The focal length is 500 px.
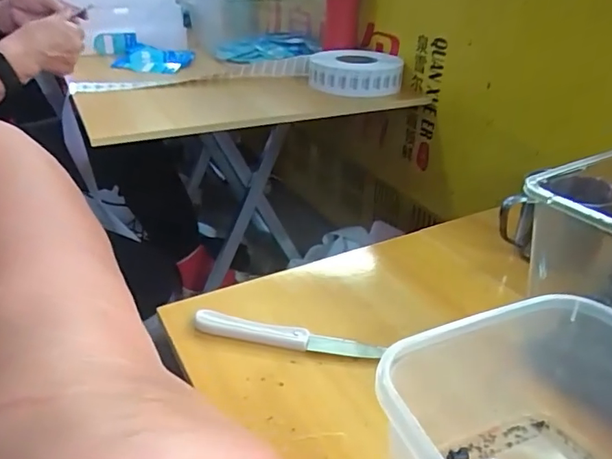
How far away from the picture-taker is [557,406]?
34.3 cm

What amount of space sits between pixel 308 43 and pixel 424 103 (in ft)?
1.409

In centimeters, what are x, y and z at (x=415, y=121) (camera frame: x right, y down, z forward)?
(22.4, -22.0, 102.1)

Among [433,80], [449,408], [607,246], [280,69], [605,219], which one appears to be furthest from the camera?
[280,69]

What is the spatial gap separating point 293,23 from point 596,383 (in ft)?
4.015

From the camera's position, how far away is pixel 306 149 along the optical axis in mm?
1483

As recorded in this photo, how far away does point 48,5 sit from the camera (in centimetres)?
91.3

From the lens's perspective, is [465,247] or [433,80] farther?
[433,80]

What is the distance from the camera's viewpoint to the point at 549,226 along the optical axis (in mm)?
458

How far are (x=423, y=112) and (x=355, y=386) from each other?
739 mm

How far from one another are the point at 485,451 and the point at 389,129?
0.889m

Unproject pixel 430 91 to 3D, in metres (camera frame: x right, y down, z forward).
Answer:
(0.228, -0.253, 0.919)

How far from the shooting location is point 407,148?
1.042m

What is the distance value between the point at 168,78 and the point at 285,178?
73.0 centimetres

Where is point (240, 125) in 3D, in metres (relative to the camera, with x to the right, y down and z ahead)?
(-0.100, -0.160, 0.773)

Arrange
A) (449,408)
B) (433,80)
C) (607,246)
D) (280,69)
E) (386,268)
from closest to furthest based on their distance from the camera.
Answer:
(449,408)
(607,246)
(386,268)
(433,80)
(280,69)

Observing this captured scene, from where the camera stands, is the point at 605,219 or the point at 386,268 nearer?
the point at 605,219

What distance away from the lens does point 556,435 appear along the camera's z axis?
32.7 centimetres

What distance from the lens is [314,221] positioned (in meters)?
1.671

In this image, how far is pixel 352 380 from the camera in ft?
1.194

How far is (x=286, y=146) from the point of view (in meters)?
1.562

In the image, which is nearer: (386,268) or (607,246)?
(607,246)

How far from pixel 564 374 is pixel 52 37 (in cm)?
83.3
